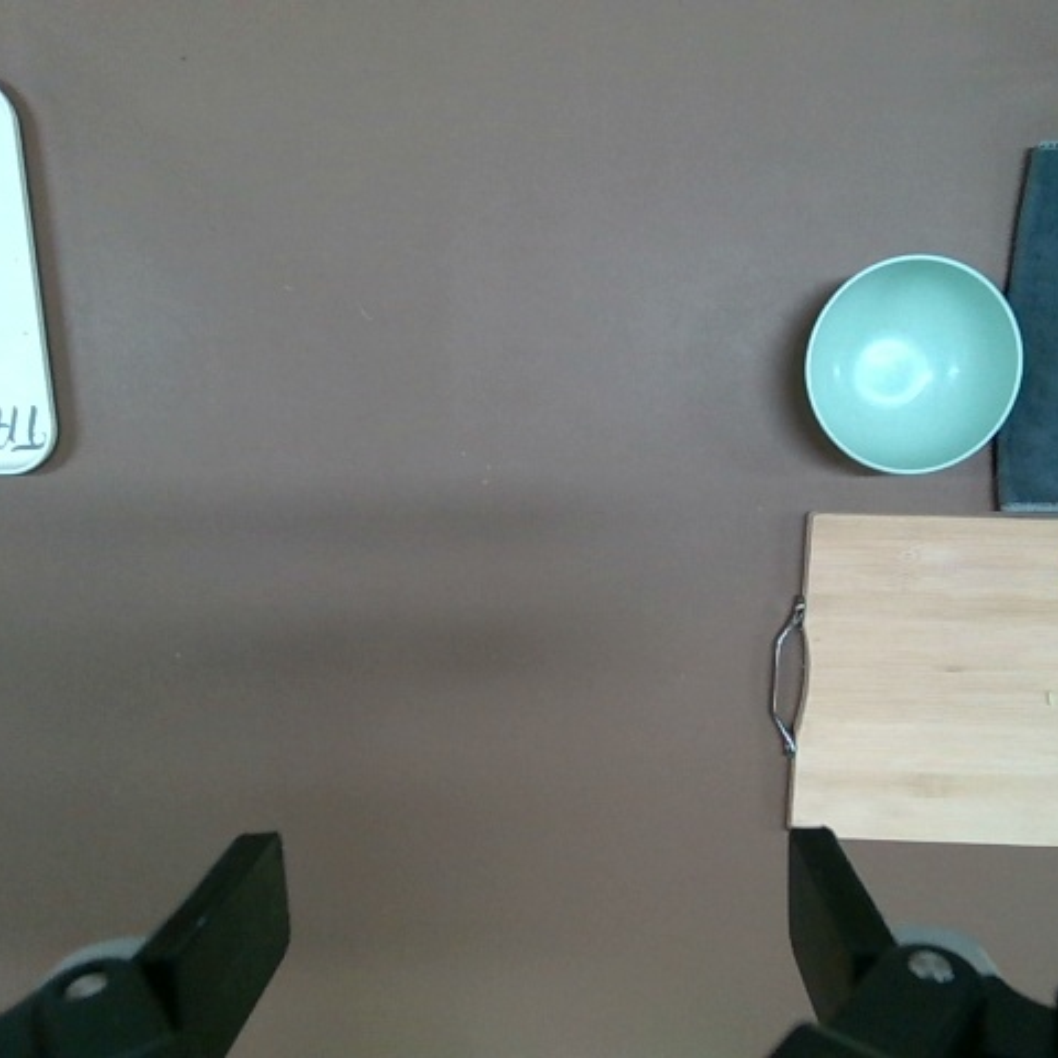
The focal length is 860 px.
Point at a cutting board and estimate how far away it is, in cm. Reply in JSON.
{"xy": [975, 695], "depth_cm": 59.4}
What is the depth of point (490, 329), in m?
0.576
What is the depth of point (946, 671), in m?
0.592
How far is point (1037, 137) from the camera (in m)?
0.546
